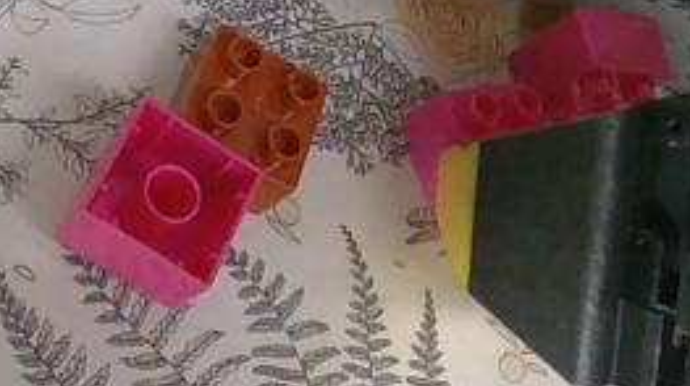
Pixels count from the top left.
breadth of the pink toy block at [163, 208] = 3.2 cm
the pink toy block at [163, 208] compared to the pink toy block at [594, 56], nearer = the pink toy block at [163, 208]
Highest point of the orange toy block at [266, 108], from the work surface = 2.4 cm
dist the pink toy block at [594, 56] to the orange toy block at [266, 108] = 10.1 cm
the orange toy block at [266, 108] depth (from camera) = 24.1 cm
